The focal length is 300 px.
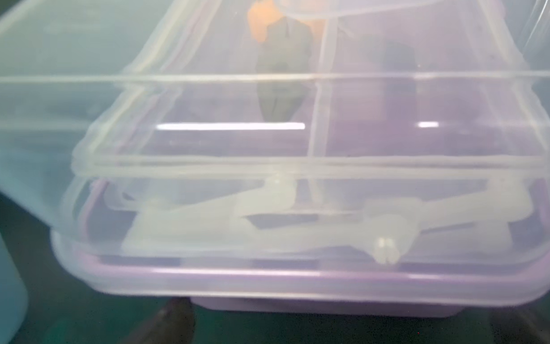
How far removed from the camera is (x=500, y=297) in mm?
80

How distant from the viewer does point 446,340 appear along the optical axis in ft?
0.440

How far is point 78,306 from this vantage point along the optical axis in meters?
0.180

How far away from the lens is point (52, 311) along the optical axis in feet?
0.595

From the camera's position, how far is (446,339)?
0.134 m

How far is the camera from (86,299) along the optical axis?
18.0cm

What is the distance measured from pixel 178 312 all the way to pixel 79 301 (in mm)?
111

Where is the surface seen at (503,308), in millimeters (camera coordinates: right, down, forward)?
(68, 38, 83)

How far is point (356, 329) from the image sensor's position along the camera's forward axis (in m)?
0.145

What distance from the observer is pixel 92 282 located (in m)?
0.108

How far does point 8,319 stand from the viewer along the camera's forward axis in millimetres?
174

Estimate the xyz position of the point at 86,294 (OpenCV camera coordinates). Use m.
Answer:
(-0.094, 0.057, 0.182)

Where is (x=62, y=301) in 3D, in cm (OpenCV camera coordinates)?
(-10.5, 6.0, 18.3)
